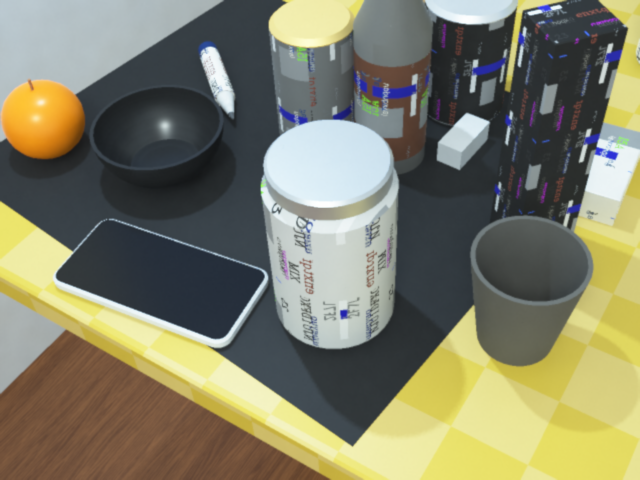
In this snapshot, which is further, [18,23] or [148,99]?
[18,23]

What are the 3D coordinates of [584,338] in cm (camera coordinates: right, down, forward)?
(18.0, 6.7, 55.6)

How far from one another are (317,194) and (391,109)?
188 mm

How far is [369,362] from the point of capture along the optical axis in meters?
0.55

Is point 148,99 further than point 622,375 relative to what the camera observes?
Yes

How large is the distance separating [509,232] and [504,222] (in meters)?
0.01

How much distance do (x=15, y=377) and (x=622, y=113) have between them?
1008 millimetres

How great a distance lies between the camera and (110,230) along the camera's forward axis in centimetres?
63.5

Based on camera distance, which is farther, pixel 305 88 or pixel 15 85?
pixel 15 85

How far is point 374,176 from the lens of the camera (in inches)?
18.53

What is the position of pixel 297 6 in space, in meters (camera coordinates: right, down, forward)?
(-0.017, -0.180, 0.631)

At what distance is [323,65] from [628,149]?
24.9cm

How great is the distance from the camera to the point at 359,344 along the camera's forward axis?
0.56 meters

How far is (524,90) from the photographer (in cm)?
50.5

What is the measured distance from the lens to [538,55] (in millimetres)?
477

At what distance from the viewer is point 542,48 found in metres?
0.47

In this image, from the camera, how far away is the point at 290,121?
661mm

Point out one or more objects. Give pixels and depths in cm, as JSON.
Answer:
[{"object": "can", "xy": [469, 57], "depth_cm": 65.6}, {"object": "block", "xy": [462, 141], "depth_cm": 67.1}]
